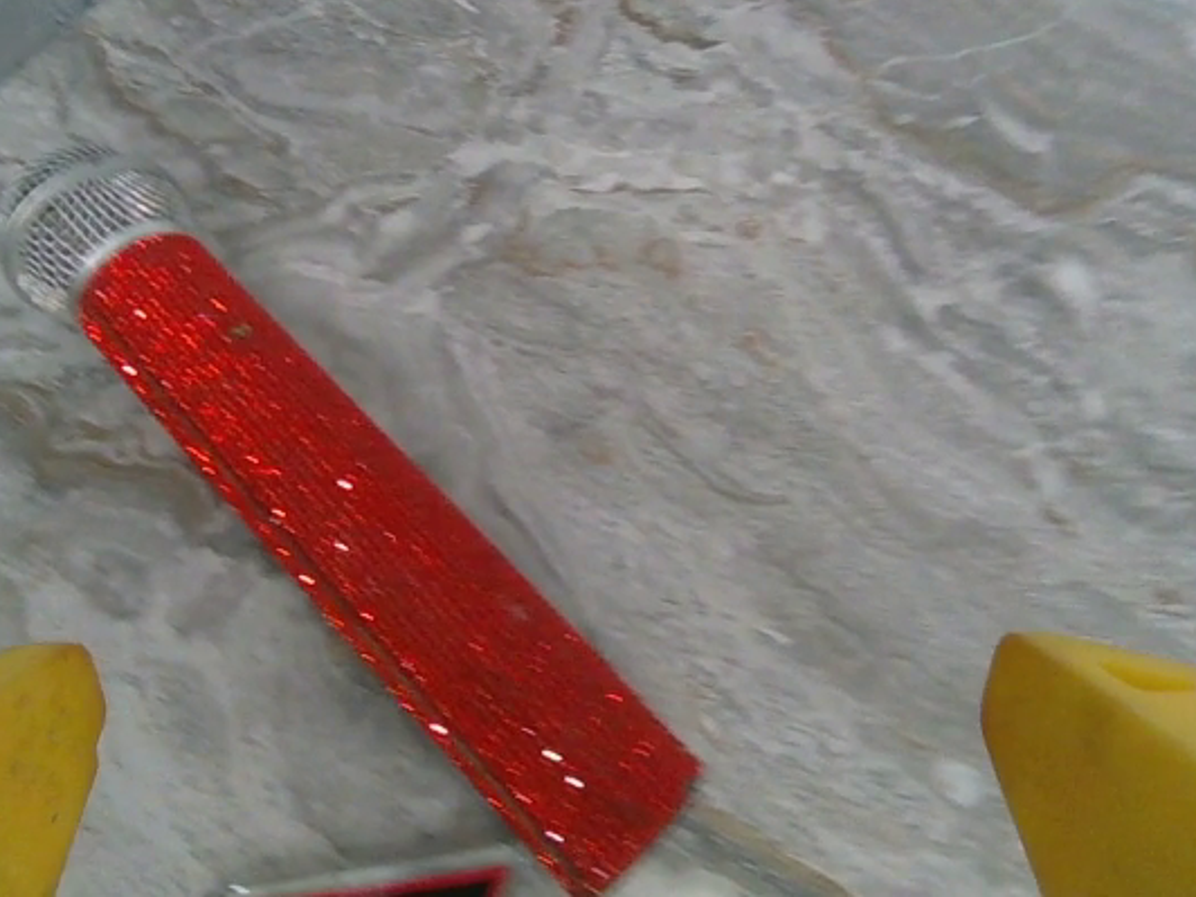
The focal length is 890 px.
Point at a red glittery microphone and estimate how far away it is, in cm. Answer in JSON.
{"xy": [473, 650], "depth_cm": 18.7}
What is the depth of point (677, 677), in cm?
22.1
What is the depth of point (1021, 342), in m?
0.280
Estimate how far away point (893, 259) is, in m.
0.294
